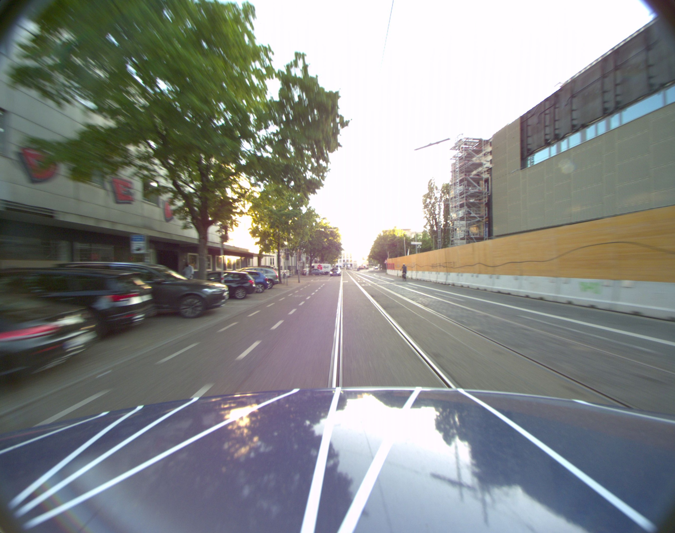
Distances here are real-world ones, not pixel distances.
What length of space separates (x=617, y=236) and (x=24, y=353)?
44.9 ft

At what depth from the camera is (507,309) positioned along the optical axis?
28.7ft

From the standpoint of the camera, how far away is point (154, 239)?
464 inches

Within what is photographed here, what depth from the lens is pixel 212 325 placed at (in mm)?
7357

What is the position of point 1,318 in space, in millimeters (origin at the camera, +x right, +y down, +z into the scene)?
(-4753, 698, 3338)

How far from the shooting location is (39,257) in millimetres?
11976

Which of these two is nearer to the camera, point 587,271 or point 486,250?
point 587,271

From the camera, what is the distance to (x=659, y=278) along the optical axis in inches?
255

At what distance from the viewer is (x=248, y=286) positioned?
40.4ft

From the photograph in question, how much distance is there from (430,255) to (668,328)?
17.3 metres

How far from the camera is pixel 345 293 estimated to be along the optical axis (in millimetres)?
14693

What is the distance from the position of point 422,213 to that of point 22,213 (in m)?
61.7

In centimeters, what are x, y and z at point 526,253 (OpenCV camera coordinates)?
(881, -72, 1114)

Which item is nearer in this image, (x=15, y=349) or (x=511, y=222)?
(x=15, y=349)

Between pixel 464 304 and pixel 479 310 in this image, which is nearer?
pixel 479 310

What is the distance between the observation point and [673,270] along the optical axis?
6.20 metres

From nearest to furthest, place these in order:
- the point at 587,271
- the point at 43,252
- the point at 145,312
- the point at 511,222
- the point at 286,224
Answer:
the point at 145,312 < the point at 587,271 < the point at 43,252 < the point at 286,224 < the point at 511,222

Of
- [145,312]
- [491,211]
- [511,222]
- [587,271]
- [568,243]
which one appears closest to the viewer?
[145,312]

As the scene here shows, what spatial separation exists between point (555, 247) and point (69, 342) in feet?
47.2

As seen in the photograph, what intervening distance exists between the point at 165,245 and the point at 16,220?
7424 millimetres

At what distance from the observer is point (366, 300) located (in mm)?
11773

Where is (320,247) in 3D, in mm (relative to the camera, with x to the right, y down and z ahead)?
(-3138, -3668, 40995)

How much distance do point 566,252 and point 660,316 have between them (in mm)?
3404
